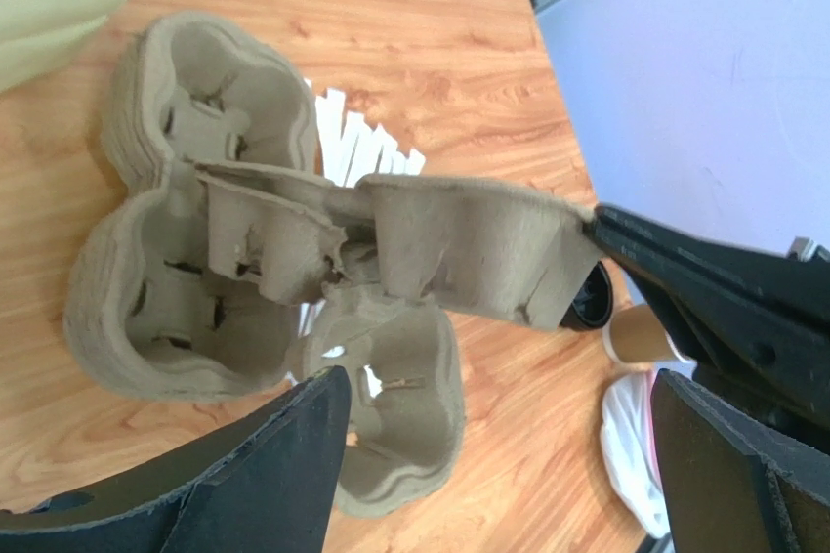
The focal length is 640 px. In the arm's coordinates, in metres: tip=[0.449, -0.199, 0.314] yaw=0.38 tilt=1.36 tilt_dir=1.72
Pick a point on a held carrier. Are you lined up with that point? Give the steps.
Held carrier: pixel (455, 245)
Going straight down, the gripper lands at: (83, 475)
Gap right in the image ≈ 0.043 m
Gap up in the image ≈ 0.075 m
Image right, in the arm's axes = (cos(yaw), sin(yaw)) = (cos(0.38), sin(0.38)) = (0.929, 0.371)
Image up, in the arm's axes = (-sin(yaw), cos(yaw)) = (-0.371, 0.929)
Move = gap right × image right + gap up × image up = 0.043 × (0.929, 0.371) + 0.075 × (-0.371, 0.929) = (0.012, 0.086) m
Target = tip + move = (0.449, -0.199) + (0.012, 0.086) = (0.461, -0.113) m
Length of the move = √(0.012² + 0.086²) = 0.087 m
Lined up (within 0.02 m)? 0.087 ≥ 0.02, so no
